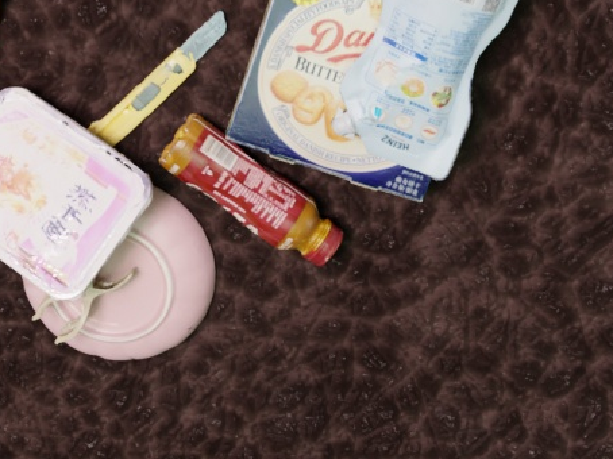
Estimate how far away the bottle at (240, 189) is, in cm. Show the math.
Edges: (174, 135), (335, 253)
True span ≈ 18.0 cm
Span in the image = √((335 − 174)² + (253 − 135)²) = 200 px
Focal length ≈ 1240 px
Depth = focal length × true span ÷ span in the image = 1240 × 18.0 ÷ 200 = 111.6 cm
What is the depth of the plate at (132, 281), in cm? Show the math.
Edges: (55, 341), (205, 234)
True span ≈ 17.5 cm
Span in the image = √((205 − 55)² + (341 − 234)²) = 184 px
Depth = focal length × true span ÷ span in the image = 1240 × 17.5 ÷ 184 = 117.9 cm
